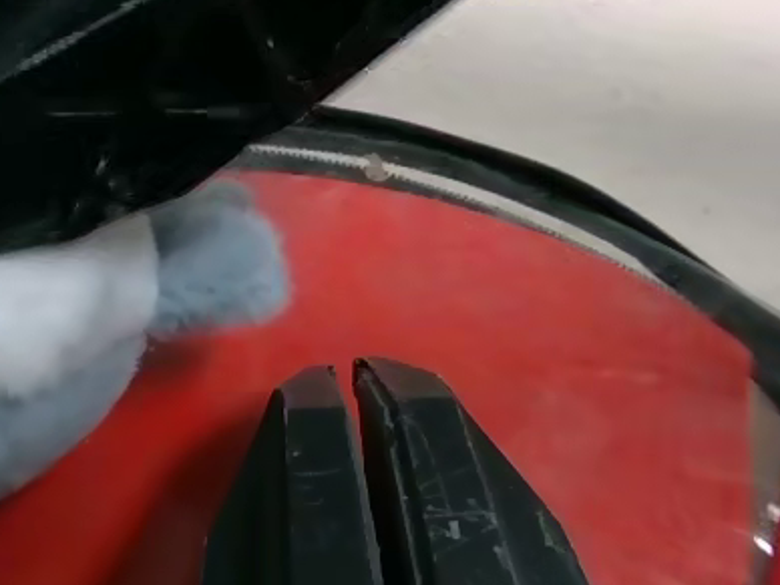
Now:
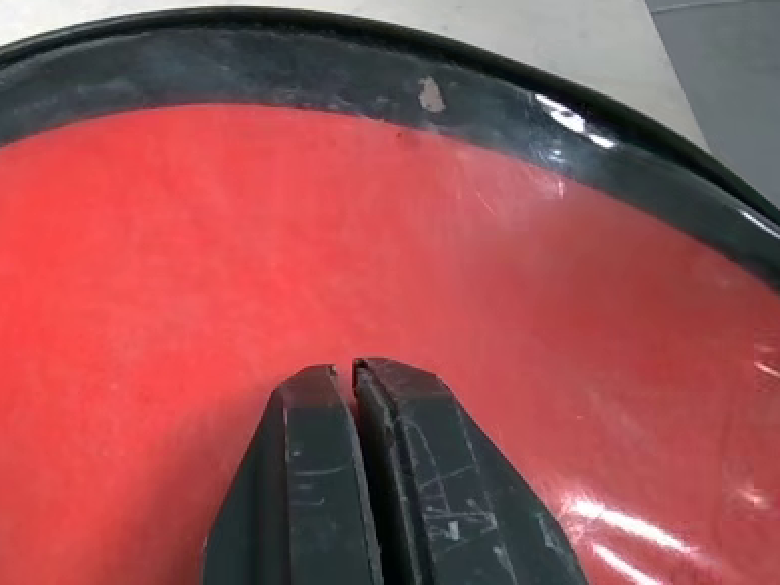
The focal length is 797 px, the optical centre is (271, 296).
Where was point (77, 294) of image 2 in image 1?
hidden
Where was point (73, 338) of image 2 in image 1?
hidden
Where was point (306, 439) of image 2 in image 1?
on the gripper
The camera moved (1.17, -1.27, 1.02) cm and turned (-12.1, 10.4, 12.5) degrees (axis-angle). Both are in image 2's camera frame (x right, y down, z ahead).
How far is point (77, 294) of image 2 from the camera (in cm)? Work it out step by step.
In image 1: hidden, so can't triangulate
Depth by eye: about 11.5 cm
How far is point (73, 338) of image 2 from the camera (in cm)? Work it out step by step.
In image 1: hidden, so can't triangulate
Depth by eye: about 11.1 cm
